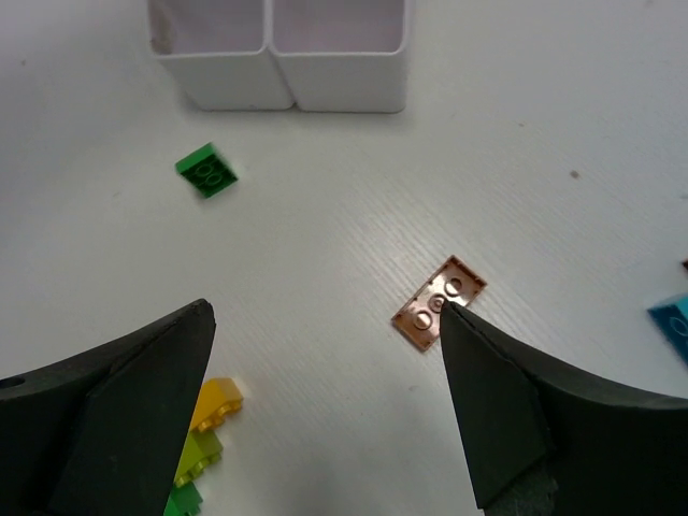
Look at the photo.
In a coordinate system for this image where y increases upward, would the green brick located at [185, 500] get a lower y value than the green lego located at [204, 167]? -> Yes.
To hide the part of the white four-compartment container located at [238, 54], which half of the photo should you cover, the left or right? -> Left.
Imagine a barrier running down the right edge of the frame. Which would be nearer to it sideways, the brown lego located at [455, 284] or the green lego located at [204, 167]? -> The brown lego.
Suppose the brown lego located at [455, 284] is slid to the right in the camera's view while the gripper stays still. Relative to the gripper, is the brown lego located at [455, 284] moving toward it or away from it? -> Away from it.
